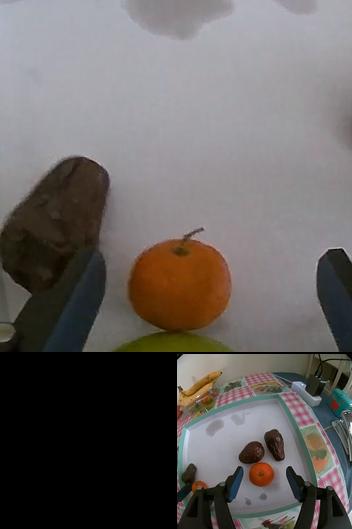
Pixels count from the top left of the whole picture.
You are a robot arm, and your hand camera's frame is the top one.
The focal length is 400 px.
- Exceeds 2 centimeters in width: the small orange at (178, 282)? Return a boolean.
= True
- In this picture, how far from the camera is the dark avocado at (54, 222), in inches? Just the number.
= 5.3
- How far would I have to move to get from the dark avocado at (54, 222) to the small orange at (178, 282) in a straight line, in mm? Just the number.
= 49
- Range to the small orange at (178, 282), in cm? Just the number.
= 12.9
